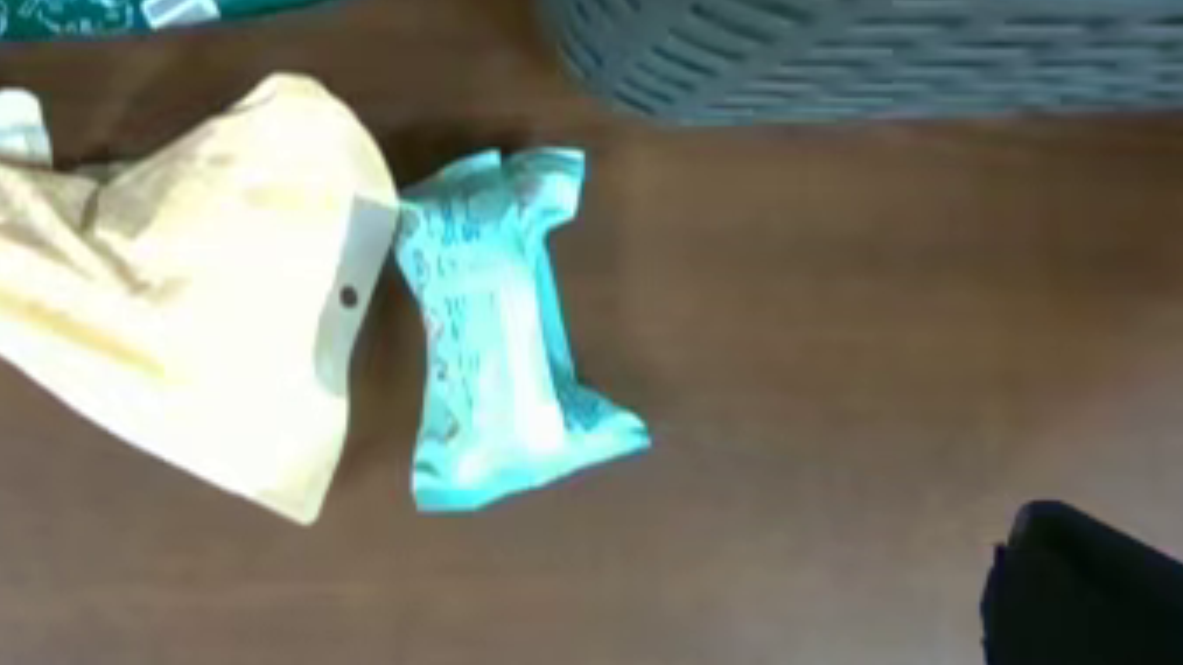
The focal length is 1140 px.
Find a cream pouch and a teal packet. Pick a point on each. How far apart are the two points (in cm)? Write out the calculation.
Cream pouch: pixel (159, 278), depth ≈ 38.3 cm
Teal packet: pixel (519, 425), depth ≈ 37.7 cm
Difference across the image ≈ 13.0 cm
Depth difference = 38.3 - 37.7 = 0.6 cm
Straight-line distance = sqrt(difference across the image^2 + depth difference^2) = sqrt(13.0^2 + 0.6^2) = 13.0 cm
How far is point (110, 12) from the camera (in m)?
0.395
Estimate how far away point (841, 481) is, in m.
0.424
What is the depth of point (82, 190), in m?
0.398
